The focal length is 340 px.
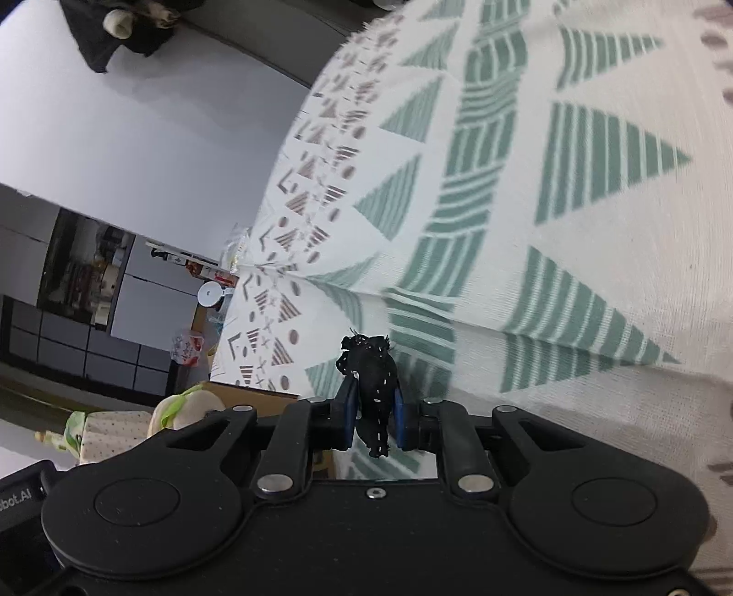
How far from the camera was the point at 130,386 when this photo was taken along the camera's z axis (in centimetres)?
248.7

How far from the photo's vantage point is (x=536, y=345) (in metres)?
0.126

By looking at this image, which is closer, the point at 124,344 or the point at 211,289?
the point at 211,289

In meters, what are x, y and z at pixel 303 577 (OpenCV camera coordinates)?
(-0.010, 0.038, 0.035)

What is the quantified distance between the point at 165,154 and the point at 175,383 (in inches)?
93.23

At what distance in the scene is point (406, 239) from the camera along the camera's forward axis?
223 millimetres

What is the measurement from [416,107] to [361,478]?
0.284m

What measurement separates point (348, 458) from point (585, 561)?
0.632 ft

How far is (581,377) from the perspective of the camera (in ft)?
0.358

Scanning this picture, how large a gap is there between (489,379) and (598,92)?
155 mm

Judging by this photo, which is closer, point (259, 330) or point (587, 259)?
point (587, 259)

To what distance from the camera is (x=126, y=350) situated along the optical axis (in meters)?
2.430

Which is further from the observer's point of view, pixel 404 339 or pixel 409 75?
pixel 409 75

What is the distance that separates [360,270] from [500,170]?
0.384 ft

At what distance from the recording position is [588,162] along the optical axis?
0.122m

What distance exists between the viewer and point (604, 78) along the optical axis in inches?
4.70

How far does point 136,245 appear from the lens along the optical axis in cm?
200.6

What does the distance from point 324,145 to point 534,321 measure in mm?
340

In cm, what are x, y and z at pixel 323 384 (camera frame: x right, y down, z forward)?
(-4.1, 6.5, 25.9)

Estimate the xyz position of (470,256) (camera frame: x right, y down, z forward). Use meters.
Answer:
(0.047, -0.023, 0.167)

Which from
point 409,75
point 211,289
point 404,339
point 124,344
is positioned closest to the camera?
point 404,339

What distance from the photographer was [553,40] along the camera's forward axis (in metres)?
0.151

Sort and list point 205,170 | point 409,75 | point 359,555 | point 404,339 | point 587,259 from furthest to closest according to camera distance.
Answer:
point 205,170, point 409,75, point 404,339, point 587,259, point 359,555
